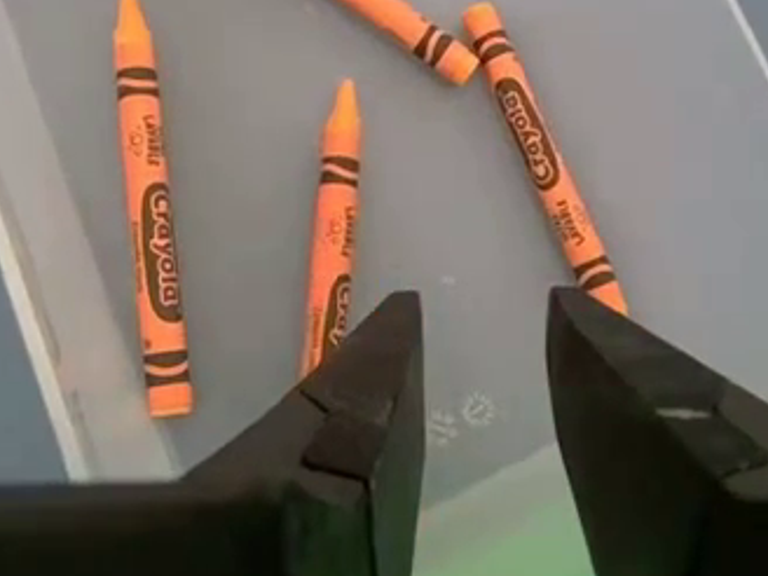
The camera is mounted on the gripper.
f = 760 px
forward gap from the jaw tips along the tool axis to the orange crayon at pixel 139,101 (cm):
6
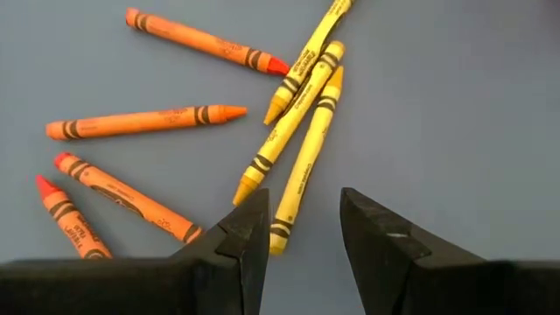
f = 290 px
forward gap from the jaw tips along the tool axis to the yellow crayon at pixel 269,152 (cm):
2
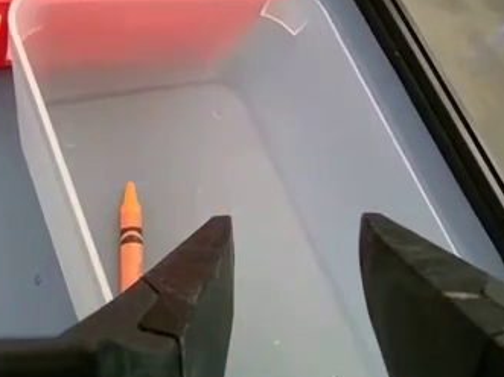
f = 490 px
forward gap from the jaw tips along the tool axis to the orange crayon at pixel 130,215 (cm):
8
